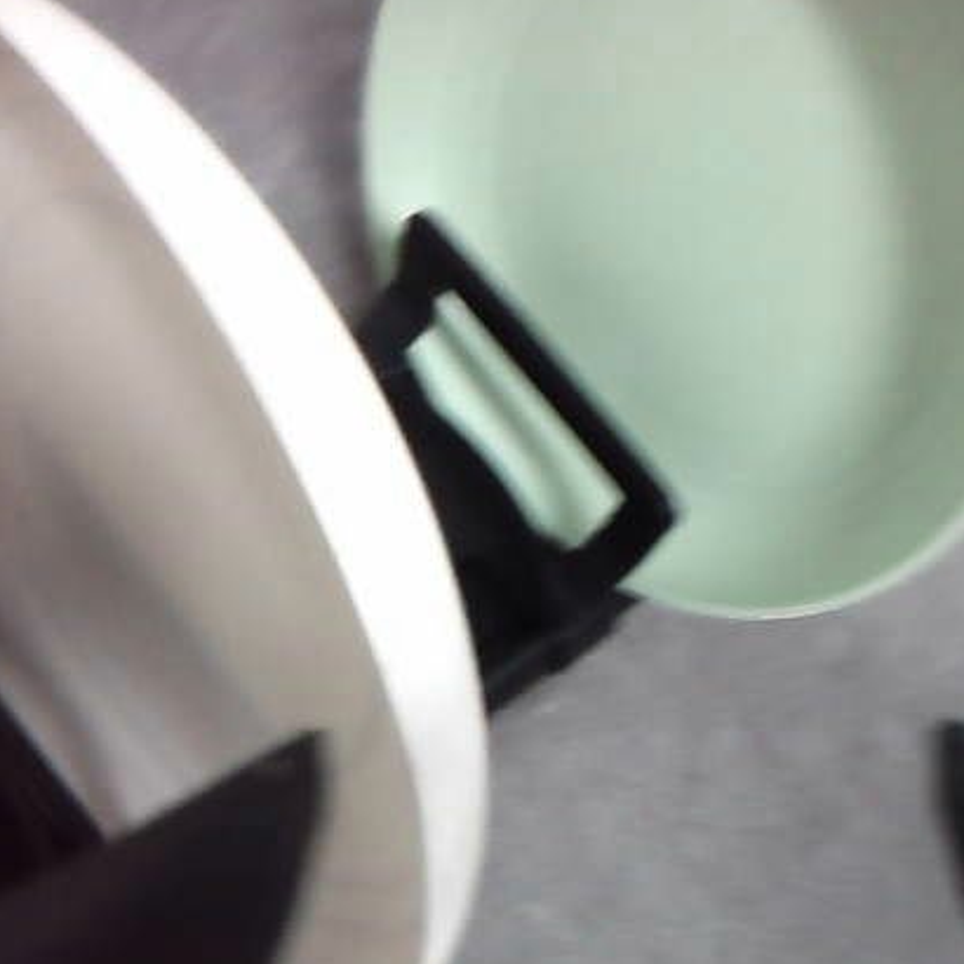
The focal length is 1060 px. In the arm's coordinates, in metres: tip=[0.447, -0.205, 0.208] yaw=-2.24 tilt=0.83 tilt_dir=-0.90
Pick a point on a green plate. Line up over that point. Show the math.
Green plate: pixel (758, 264)
Where the gripper would land: (471, 951)
Offset right in the picture ~ 0.051 m
Offset up in the picture ~ 0.152 m
Picture right, in the arm's axes = (cos(yaw), sin(yaw)) = (cos(-2.24), sin(-2.24)) = (-0.620, -0.784)
Picture up, in the arm's axes = (-sin(yaw), cos(yaw)) = (0.784, -0.620)
Move = offset right * picture right + offset up * picture up = 0.051 * (-0.620, -0.784) + 0.152 * (0.784, -0.620) = (0.088, -0.134) m
Goal = tip + move = (0.447, -0.205) + (0.088, -0.134) = (0.535, -0.339) m
Length of the move = sqrt(0.088**2 + (-0.134)**2) = 0.160 m
Lined up before the move (within 0.02 m)? 0.160 >= 0.02, so no
